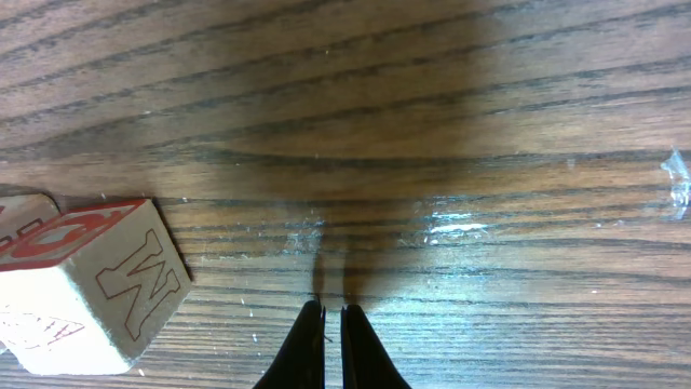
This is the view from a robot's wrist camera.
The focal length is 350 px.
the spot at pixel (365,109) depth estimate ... 7.6 cm.
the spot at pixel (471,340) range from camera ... 10.1 cm.
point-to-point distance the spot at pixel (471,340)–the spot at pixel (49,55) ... 13.0 cm.
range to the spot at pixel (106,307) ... 7.7 cm.
